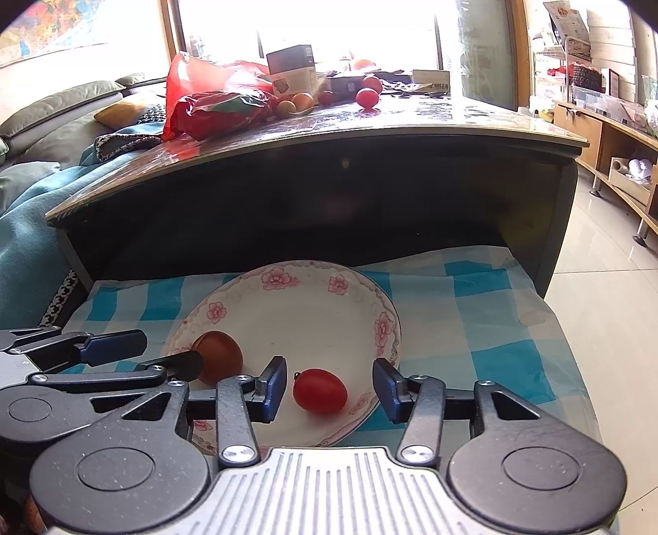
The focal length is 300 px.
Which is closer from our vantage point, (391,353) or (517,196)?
(391,353)

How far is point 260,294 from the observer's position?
0.910 ft

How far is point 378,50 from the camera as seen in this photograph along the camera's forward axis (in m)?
1.835

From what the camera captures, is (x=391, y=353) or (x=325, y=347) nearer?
(x=391, y=353)

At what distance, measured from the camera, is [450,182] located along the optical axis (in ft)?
0.783

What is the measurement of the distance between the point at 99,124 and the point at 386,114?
4.205ft

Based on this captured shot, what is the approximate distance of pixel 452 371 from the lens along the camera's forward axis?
0.662 feet

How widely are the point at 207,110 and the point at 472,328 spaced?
13.27 inches

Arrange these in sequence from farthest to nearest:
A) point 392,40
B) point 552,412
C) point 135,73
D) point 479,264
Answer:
1. point 392,40
2. point 135,73
3. point 479,264
4. point 552,412

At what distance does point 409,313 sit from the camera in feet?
0.802

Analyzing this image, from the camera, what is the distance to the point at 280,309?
0.269 metres

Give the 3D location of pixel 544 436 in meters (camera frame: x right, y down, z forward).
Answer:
(0.051, 0.034, 0.052)

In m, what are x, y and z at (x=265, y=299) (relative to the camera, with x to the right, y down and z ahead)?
(-0.059, 0.008, 0.276)

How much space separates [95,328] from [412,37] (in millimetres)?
2634

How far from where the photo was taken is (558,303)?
22.79 inches

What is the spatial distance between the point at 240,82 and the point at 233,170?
0.345 metres

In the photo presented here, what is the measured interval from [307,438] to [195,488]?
14.0cm

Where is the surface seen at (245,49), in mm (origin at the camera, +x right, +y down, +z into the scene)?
(-706, -2035, 1906)

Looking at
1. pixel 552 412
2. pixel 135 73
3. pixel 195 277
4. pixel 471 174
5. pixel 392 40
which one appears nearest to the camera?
pixel 552 412

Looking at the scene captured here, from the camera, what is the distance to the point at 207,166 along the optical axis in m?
0.234

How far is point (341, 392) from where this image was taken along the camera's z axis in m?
0.179

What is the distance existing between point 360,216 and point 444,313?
0.371 ft

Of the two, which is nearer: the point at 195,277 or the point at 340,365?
the point at 340,365
